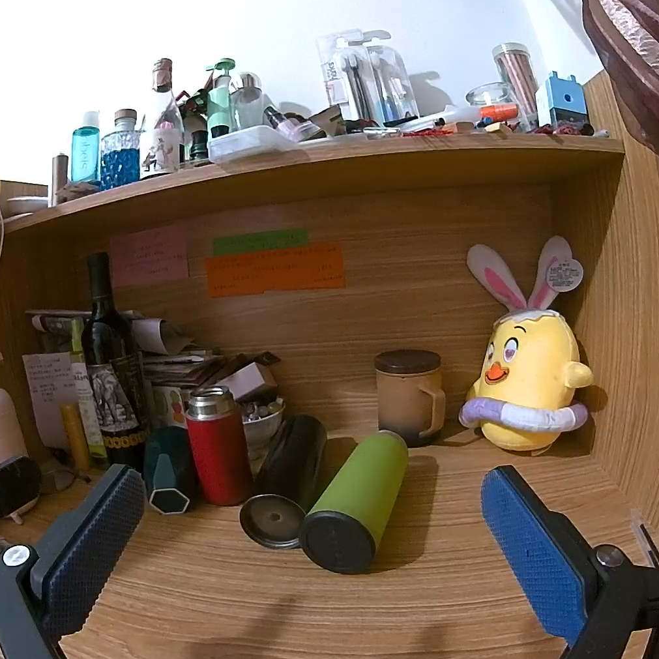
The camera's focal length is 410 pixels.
Jaw opening for the red flask in m?
Approximately 0.059 meters
How far apart are the green tumbler near column 358, row 505 and the black tumbler near column 286, row 479 in real space, point to point in m?
Approximately 0.088 meters
From the camera's point of view, is the black tumbler near column 286, row 479 or the green tumbler near column 358, row 505 farther away?
The black tumbler
How far is the red flask from me, looking through this camera in m?
Approximately 0.410 meters
What's the 3D distance the red flask near column 219, row 446 to the dark teal hexagonal cup near column 170, row 476 in m?
Approximately 0.066 meters
depth from camera for the lidded tan mug
Use m.
Approximately 0.503 meters
